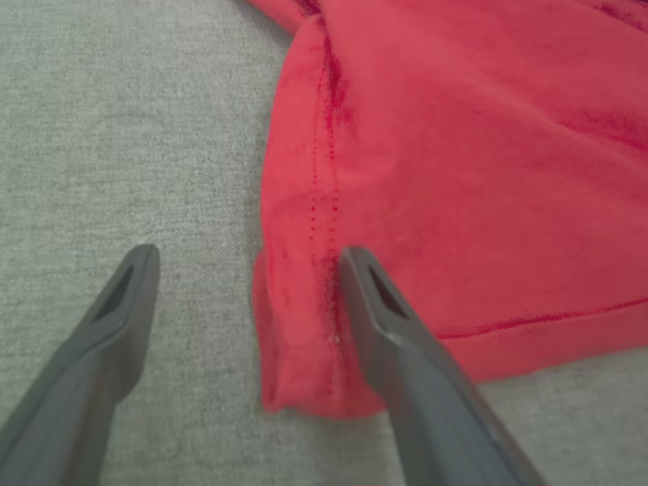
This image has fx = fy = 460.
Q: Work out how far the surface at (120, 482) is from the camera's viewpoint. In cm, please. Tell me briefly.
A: Around 8.3 centimetres.
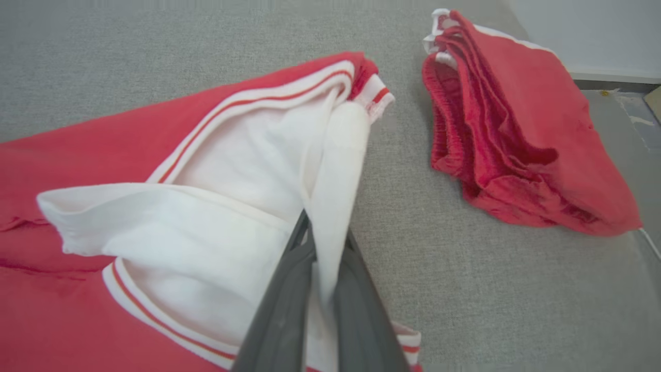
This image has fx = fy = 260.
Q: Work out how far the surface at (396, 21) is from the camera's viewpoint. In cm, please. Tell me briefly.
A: Around 25.6 centimetres.
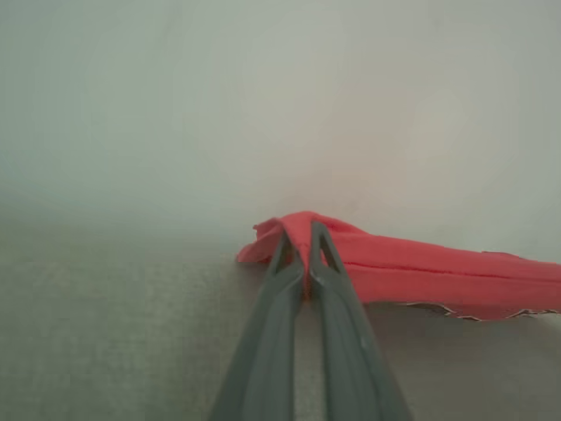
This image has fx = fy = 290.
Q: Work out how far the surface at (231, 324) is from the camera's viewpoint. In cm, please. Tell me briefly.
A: Around 15.4 centimetres.
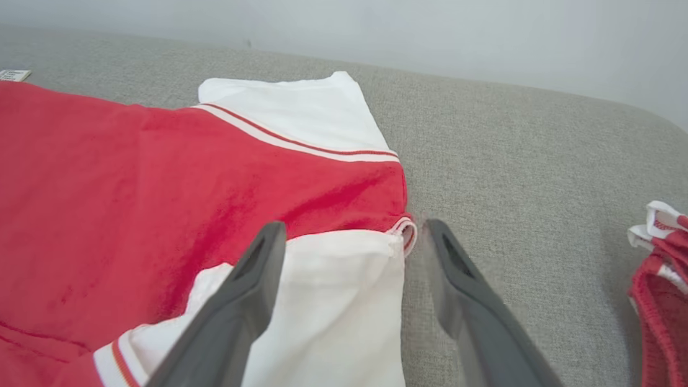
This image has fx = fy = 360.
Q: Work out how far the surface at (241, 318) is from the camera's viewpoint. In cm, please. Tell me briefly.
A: Around 7.8 centimetres.
